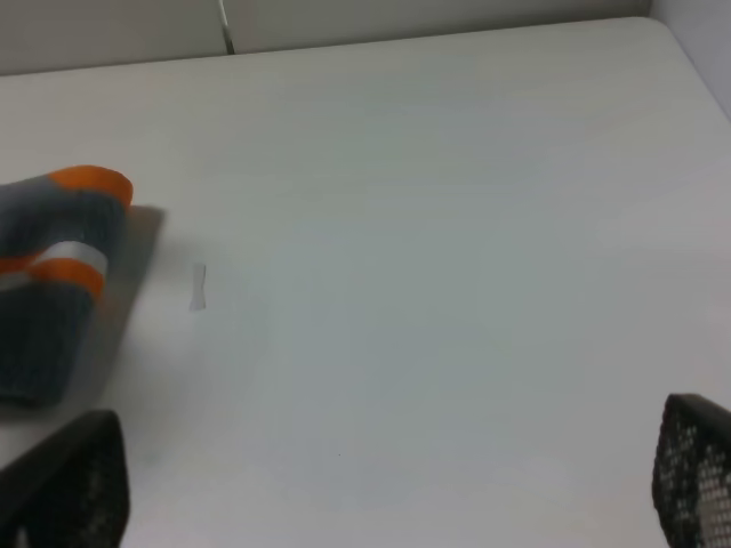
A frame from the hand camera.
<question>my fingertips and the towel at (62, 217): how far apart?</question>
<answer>40.0cm</answer>
